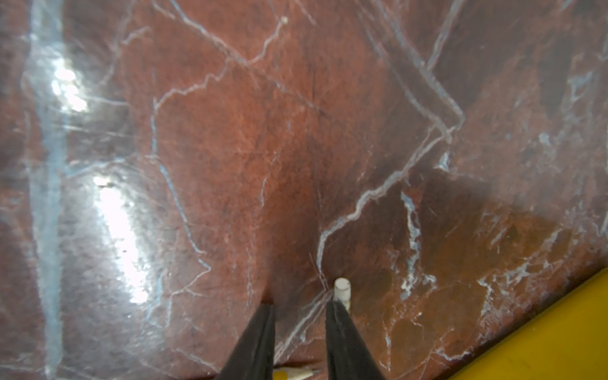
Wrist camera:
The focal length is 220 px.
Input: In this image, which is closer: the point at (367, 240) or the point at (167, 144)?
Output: The point at (167, 144).
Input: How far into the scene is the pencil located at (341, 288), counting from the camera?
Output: ~3.9 inches.
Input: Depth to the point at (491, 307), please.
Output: ~5.1 inches.
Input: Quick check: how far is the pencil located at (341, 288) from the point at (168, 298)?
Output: ~2.8 inches.
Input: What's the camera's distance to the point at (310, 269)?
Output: ~3.7 inches.
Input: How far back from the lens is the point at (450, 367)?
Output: ~5.6 inches.
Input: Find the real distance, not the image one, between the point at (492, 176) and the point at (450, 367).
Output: ~4.8 inches.
